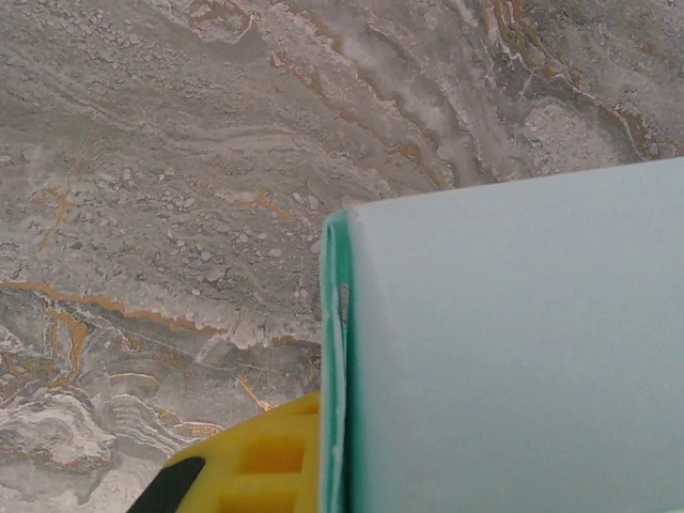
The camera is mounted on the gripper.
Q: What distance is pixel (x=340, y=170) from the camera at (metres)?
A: 0.164m.
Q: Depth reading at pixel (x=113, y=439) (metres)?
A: 0.142m.
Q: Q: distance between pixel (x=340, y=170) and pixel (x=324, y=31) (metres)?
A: 0.055m.
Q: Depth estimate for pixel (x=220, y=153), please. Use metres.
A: 0.152m.
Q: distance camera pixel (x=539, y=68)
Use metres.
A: 0.188m.
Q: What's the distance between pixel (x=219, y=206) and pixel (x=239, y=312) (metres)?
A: 0.039m.
